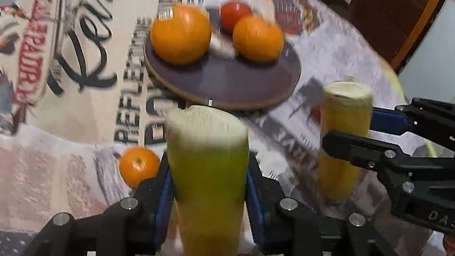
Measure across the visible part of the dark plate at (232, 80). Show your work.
Real span ~ 17.4 cm
Edges: (144, 60), (298, 82)
Span in the image = sqrt((298 - 144)**2 + (82 - 60)**2) = 156 px
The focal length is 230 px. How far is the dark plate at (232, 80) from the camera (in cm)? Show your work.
Depth = focal length * real span / span in the image = 230 * 17.4 / 156 = 25.7 cm
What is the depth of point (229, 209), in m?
0.092
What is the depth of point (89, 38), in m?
0.279
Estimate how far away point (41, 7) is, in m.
0.304
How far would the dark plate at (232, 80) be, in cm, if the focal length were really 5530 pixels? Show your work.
Depth = focal length * real span / span in the image = 5530 * 17.4 / 156 = 616.8 cm
